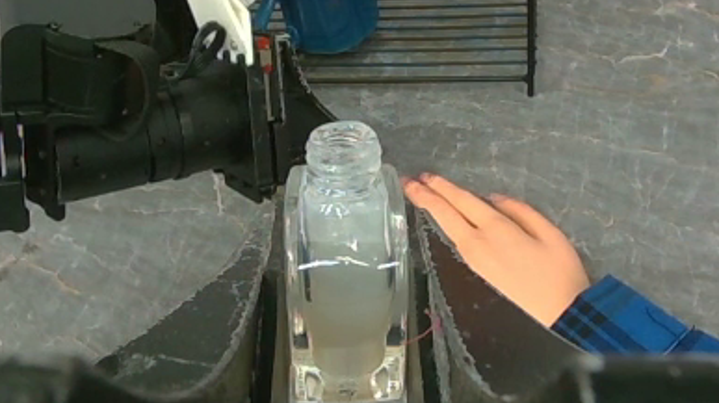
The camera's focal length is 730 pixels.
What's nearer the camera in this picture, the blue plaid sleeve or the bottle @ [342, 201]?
The bottle, I think.
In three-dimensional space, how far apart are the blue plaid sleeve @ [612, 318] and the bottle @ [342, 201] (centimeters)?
My estimate is 32.9cm.
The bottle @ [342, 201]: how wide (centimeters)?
Looks like 2.0cm.
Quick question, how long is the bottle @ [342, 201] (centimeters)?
Probably 5.1cm.
